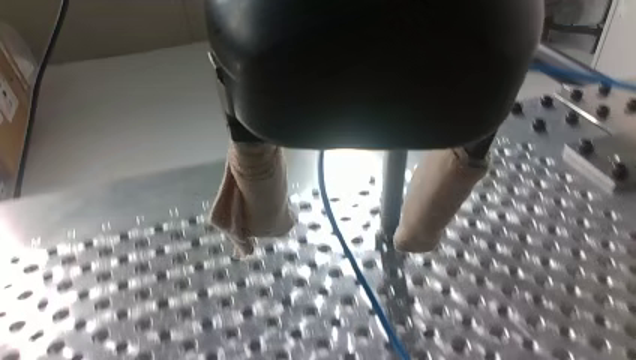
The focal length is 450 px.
**For this image, determine the depth of the surface at [551, 152]. Reply in plain English.**
Along the camera's viewing axis, the surface at [551, 152] is 33 centimetres out.

**For this image, determine the depth of the surface at [180, 186]. Reply in plain English.**
Along the camera's viewing axis, the surface at [180, 186] is 31 centimetres out.

**For this image, determine the depth of the surface at [188, 56]. Reply in plain English.**
Along the camera's viewing axis, the surface at [188, 56] is 231 centimetres out.

**For this image, determine the depth of the surface at [129, 60]. Reply in plain English.**
Along the camera's viewing axis, the surface at [129, 60] is 229 centimetres out.

**For this image, determine the depth of the surface at [78, 72]. Reply in plain English.**
Along the camera's viewing axis, the surface at [78, 72] is 220 centimetres out.

**For this image, determine the depth of the surface at [111, 192]. Reply in plain English.**
Along the camera's viewing axis, the surface at [111, 192] is 31 centimetres out.

